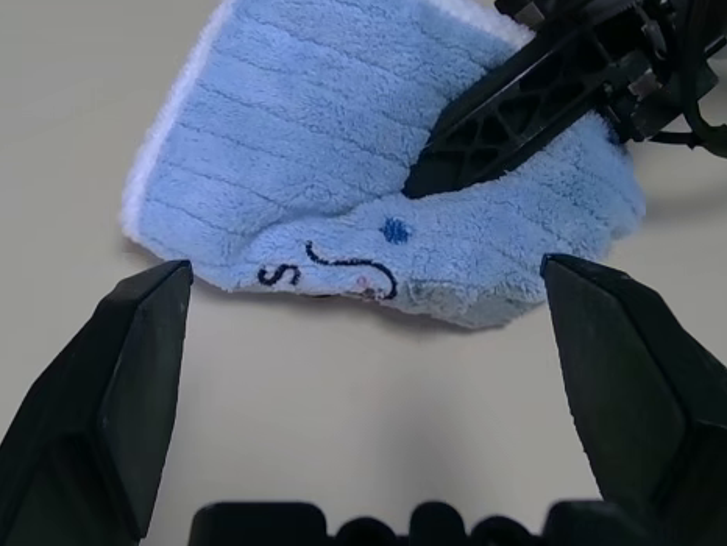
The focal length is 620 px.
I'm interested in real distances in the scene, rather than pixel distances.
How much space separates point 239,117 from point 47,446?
14.2cm

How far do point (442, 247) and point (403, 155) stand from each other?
3.3cm

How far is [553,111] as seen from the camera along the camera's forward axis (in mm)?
207

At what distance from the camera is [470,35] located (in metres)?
0.199

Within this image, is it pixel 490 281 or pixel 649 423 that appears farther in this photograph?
pixel 490 281

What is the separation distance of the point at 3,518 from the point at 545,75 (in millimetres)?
195

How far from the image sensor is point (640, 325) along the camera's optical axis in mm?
91

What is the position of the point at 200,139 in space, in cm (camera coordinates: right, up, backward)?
(-5.3, 4.3, -19.5)

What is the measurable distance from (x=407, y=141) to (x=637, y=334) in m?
0.126

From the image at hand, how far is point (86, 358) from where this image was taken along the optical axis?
84mm

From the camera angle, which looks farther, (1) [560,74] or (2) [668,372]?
(1) [560,74]

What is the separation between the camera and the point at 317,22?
192mm

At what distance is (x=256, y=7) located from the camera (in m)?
0.194

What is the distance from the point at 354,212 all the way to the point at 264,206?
0.030 metres

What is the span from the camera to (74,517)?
0.077 meters

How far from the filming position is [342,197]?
0.200 meters

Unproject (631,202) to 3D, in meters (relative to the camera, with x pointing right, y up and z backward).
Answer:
(0.092, 0.025, -0.218)

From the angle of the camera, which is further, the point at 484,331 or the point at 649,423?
the point at 484,331

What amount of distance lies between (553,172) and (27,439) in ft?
0.592

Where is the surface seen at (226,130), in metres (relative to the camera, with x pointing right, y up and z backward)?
(-0.044, 0.046, -0.195)

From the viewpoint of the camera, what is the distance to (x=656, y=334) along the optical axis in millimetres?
90
